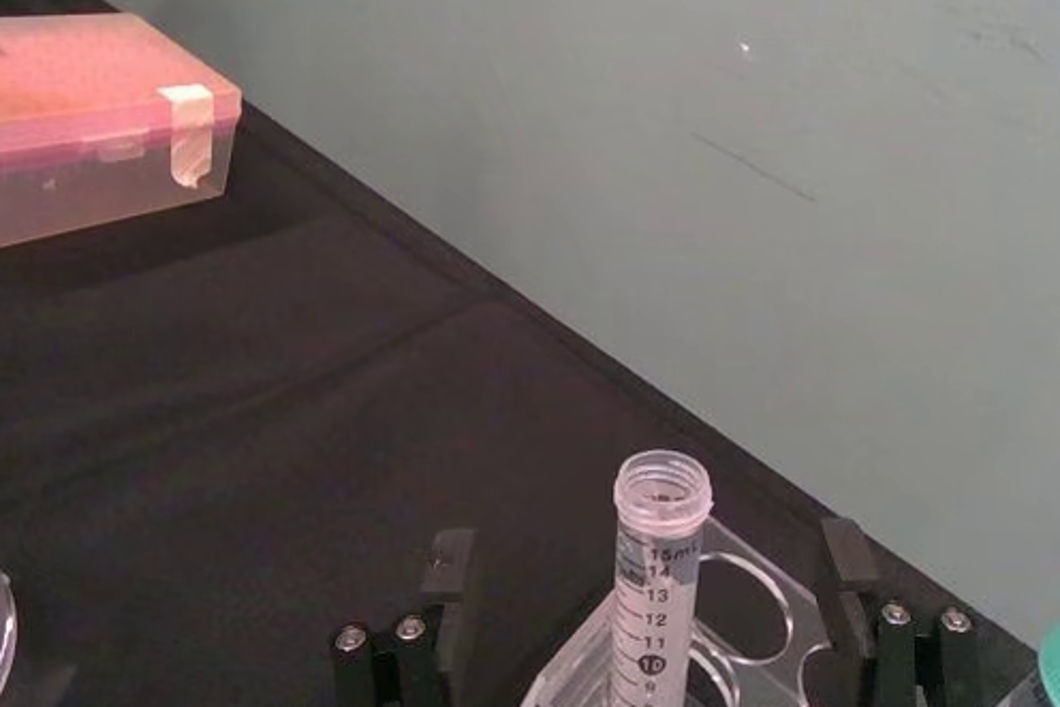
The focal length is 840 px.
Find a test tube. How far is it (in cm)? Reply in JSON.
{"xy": [663, 492], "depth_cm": 15.6}
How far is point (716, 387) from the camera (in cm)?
80.1
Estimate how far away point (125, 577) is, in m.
0.23
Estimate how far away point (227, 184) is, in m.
0.39
